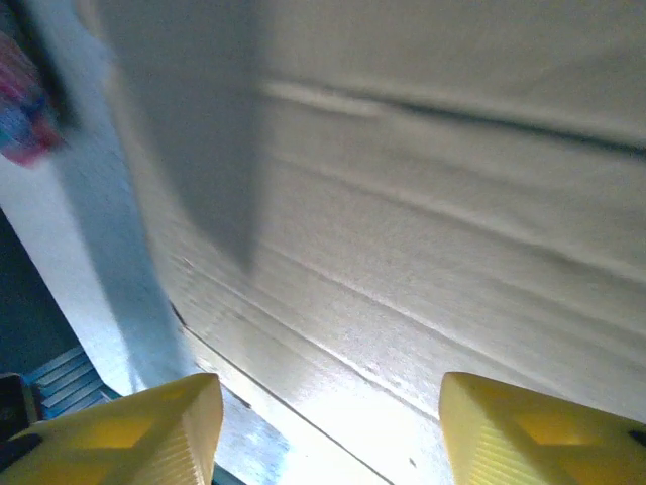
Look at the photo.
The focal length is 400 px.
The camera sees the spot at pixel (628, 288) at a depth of 86 mm.
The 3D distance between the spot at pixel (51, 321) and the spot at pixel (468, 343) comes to 745 mm.
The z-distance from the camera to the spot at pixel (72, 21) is 195 mm.
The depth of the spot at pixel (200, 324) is 260 mm.
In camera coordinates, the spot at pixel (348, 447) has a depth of 203 mm.
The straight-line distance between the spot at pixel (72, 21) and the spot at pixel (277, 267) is 162 mm.
